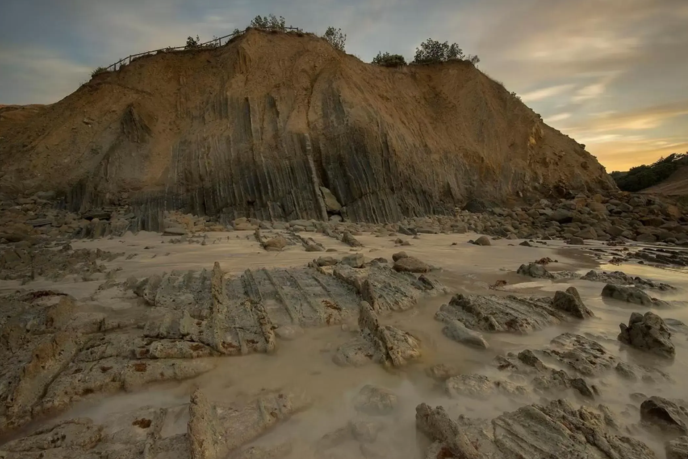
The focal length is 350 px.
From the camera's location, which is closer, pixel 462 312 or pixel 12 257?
pixel 462 312

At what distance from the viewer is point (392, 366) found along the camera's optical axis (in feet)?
11.5

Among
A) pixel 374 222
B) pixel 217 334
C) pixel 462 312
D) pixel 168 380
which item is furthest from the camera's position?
pixel 374 222

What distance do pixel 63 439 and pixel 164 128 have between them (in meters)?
17.9

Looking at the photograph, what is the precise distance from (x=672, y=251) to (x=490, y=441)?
38.3ft

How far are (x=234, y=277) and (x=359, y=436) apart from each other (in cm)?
420

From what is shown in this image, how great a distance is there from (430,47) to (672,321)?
24.0 metres

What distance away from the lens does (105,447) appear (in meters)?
2.37

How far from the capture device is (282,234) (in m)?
11.4

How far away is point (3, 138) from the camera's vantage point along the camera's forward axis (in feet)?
64.3

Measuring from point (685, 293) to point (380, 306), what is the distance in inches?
215

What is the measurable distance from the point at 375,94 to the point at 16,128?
20.4m

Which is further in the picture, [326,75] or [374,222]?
[326,75]

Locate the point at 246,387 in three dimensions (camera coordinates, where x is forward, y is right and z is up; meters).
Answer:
(3.15, -0.87, -1.41)

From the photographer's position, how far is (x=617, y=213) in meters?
16.2

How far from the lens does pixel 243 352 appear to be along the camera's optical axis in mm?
3756

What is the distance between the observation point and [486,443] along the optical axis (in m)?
2.38

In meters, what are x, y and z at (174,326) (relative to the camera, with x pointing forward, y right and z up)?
(4.09, -1.96, -1.12)

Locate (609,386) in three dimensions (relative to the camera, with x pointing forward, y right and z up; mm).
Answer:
(3092, 2381, -1407)

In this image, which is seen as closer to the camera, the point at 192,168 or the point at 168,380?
the point at 168,380

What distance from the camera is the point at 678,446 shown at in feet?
7.38

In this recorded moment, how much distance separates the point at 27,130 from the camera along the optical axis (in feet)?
61.0

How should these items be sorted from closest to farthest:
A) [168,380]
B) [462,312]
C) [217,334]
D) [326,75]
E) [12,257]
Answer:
[168,380], [217,334], [462,312], [12,257], [326,75]
